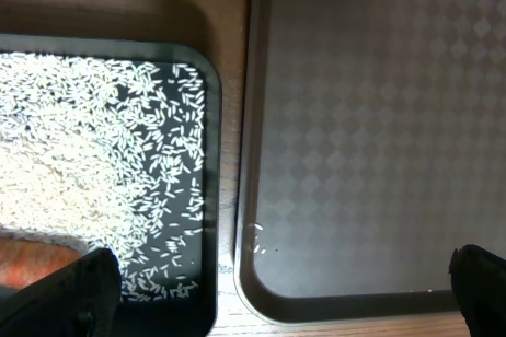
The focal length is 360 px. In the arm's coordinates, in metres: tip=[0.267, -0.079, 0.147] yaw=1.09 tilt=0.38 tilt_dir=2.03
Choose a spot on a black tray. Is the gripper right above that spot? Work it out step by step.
Black tray: pixel (176, 316)
Going straight down, the gripper lands at: (230, 155)
Offset right in the picture ≈ -0.039 m
Offset up in the picture ≈ -0.113 m
Picture right, in the arm's axes = (cos(yaw), sin(yaw)) = (cos(1.09), sin(1.09)) = (0.462, 0.887)
Picture up, in the arm's axes = (-sin(yaw), cos(yaw)) = (-0.887, 0.462)
Move = offset right × picture right + offset up × picture up = -0.039 × (0.462, 0.887) + (-0.113) × (-0.887, 0.462) = (0.082, -0.087) m
Goal = tip + move = (0.267, -0.079) + (0.082, -0.087) = (0.349, -0.166) m
Length of the move = √(0.082² + (-0.087)²) = 0.120 m
Lined up (within 0.02 m)? 0.120 ≥ 0.02, so no
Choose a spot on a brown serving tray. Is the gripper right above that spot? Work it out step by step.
Brown serving tray: pixel (437, 50)
Going straight down, the gripper lands at: (230, 155)
Offset right in the picture ≈ 0.153 m
Offset up in the picture ≈ 0.076 m
Picture right, in the arm's axes = (cos(yaw), sin(yaw)) = (cos(1.09), sin(1.09)) = (0.462, 0.887)
Picture up, in the arm's axes = (-sin(yaw), cos(yaw)) = (-0.887, 0.462)
Move = offset right × picture right + offset up × picture up = 0.153 × (0.462, 0.887) + 0.076 × (-0.887, 0.462) = (0.003, 0.171) m
Goal = tip + move = (0.267, -0.079) + (0.003, 0.171) = (0.270, 0.092) m
Length of the move = √(0.003² + 0.171²) = 0.171 m
Lined up (within 0.02 m)? 0.171 ≥ 0.02, so no
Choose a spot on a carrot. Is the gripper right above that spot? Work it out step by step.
Carrot: pixel (7, 262)
Going straight down, the gripper lands at: (230, 155)
Offset right in the picture ≈ -0.132 m
Offset up in the picture ≈ -0.055 m
Picture right, in the arm's axes = (cos(yaw), sin(yaw)) = (cos(1.09), sin(1.09)) = (0.462, 0.887)
Picture up, in the arm's axes = (-sin(yaw), cos(yaw)) = (-0.887, 0.462)
Move = offset right × picture right + offset up × picture up = -0.132 × (0.462, 0.887) + (-0.055) × (-0.887, 0.462) = (-0.012, -0.142) m
Goal = tip + move = (0.267, -0.079) + (-0.012, -0.142) = (0.255, -0.221) m
Length of the move = √((-0.012)² + (-0.142)²) = 0.143 m
Lined up (within 0.02 m)? 0.143 ≥ 0.02, so no
